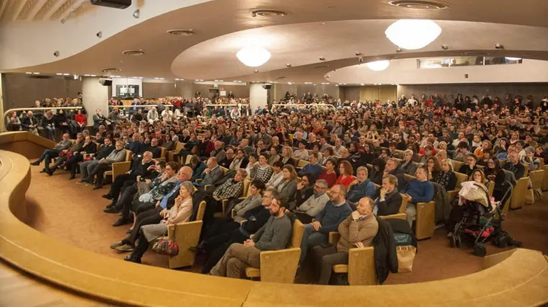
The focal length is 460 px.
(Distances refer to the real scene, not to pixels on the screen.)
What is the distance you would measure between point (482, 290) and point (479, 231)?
12.9 feet

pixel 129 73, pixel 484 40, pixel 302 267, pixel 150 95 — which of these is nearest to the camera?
pixel 302 267

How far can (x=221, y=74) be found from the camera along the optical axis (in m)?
18.6

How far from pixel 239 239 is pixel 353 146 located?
4573 mm

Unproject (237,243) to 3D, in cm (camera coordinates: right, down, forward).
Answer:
(-36, 88, 452)

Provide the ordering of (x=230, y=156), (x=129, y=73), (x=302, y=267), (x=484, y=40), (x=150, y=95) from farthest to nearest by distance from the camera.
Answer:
(x=150, y=95), (x=129, y=73), (x=484, y=40), (x=230, y=156), (x=302, y=267)

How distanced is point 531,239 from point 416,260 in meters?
1.87

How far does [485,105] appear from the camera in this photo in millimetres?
19688

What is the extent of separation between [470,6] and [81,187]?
24.8 ft

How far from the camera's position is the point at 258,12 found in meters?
6.55

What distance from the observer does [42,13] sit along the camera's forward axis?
1062cm

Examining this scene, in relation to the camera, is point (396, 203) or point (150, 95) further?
point (150, 95)

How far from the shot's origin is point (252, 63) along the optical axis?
42.5 ft

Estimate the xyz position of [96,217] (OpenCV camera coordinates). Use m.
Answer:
(-2.73, 0.99, 7.05)

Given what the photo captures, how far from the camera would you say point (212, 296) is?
1790 millimetres

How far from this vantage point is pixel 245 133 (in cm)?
1190

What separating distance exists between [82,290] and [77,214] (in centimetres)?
591

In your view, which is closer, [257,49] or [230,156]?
[230,156]

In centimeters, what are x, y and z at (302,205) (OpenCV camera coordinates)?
(35, 64, 561)

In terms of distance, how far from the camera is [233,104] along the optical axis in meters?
23.2

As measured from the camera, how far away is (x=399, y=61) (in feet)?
85.5

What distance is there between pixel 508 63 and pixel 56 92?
21.9m

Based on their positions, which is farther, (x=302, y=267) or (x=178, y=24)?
(x=178, y=24)
